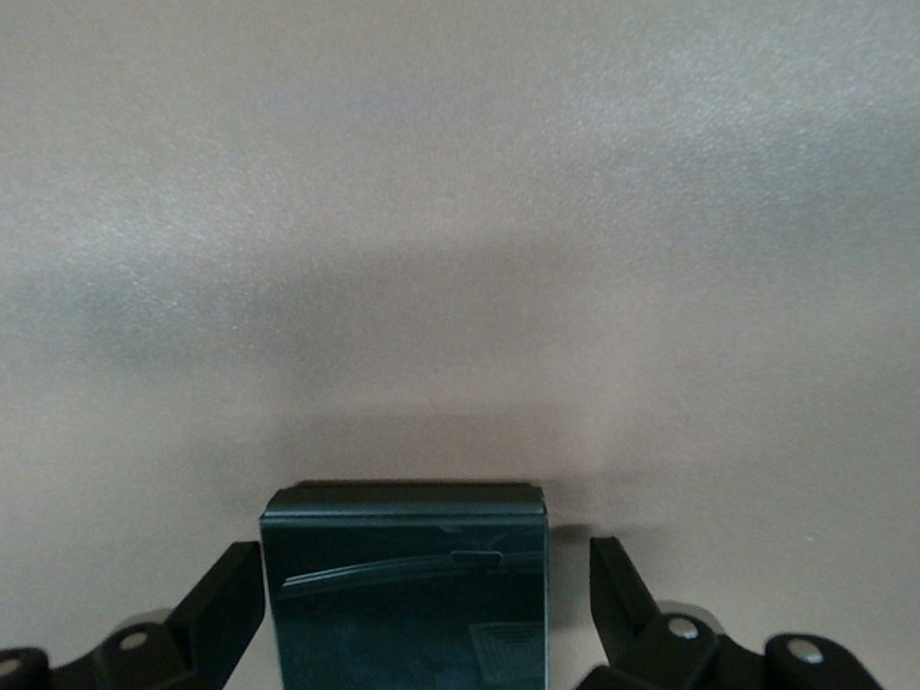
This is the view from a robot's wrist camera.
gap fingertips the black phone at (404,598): 32 millimetres.
